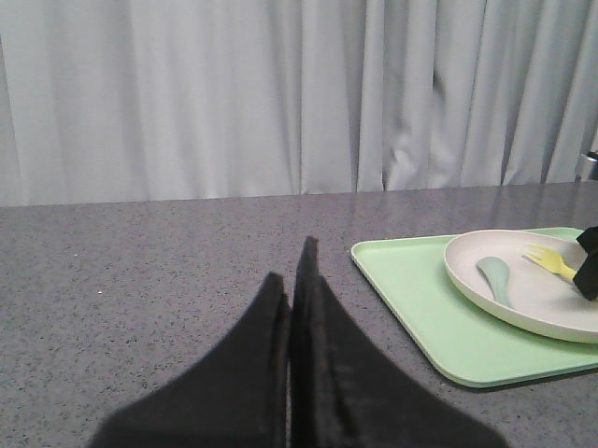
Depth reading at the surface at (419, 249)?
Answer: 62.4 cm
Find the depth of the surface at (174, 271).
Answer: 55.2 cm
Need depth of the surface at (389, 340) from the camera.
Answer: 44.3 cm
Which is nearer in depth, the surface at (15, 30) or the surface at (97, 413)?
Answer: the surface at (97, 413)
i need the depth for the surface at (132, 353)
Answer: 41.3 cm
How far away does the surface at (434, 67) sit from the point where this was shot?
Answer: 82.6 cm
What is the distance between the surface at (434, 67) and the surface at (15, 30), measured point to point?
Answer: 66.1 cm
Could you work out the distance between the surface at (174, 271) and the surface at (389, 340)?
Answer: 26.6 cm
